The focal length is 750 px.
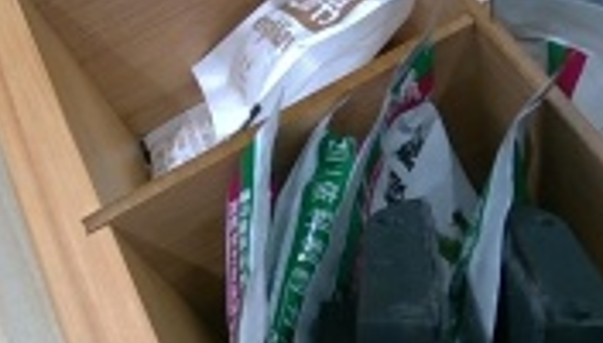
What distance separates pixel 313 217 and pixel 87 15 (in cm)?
9.7

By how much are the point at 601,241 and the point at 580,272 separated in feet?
0.129

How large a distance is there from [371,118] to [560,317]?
0.195 ft

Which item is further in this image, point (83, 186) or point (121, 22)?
point (121, 22)

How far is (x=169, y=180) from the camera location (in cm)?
11.9

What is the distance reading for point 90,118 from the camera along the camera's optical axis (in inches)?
6.05

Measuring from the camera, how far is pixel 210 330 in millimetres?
146

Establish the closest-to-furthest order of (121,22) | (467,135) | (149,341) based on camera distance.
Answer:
(149,341) < (467,135) < (121,22)

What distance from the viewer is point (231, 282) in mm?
108

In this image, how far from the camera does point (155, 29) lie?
0.184 meters

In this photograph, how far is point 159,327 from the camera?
10.9 cm

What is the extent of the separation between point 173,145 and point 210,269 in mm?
48

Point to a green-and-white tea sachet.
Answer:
(457,228)

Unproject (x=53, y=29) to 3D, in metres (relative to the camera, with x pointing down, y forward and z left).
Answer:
(-0.031, 0.172, 0.053)

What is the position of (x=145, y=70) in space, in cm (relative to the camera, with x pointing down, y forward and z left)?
(-2.5, 19.2, 3.8)

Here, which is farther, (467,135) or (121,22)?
(121,22)

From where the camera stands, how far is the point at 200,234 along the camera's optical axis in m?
0.129

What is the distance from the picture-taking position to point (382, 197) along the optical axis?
0.367ft
